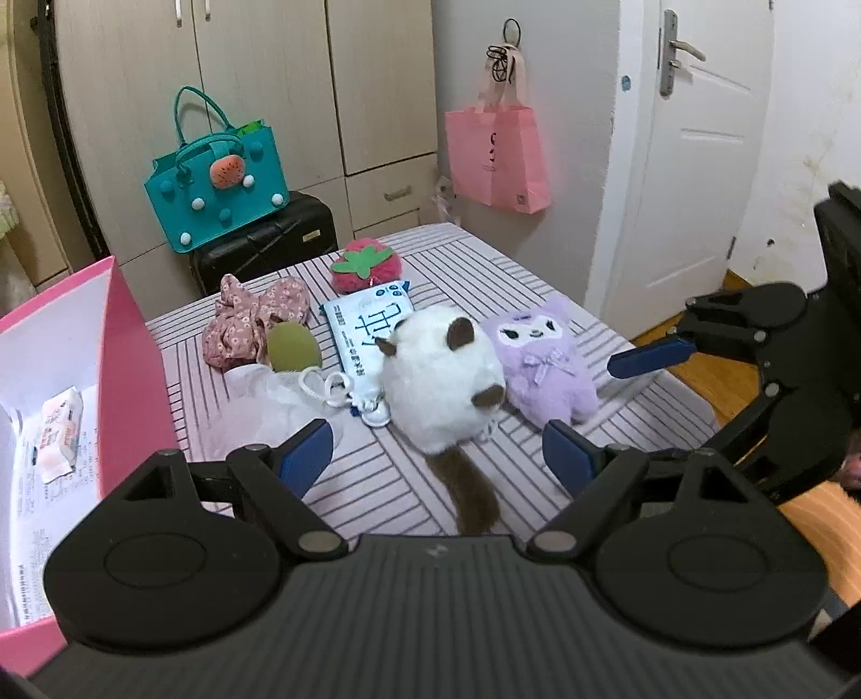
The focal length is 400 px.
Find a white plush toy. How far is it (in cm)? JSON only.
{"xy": [444, 382], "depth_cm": 20.9}
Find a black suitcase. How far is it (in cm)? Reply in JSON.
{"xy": [297, 234], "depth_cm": 86.2}
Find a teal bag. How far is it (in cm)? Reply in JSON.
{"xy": [222, 180], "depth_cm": 69.2}
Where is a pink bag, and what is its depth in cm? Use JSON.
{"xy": [494, 144], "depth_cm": 93.0}
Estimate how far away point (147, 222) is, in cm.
78.7
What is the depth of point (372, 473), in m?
0.231
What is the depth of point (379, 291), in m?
0.340
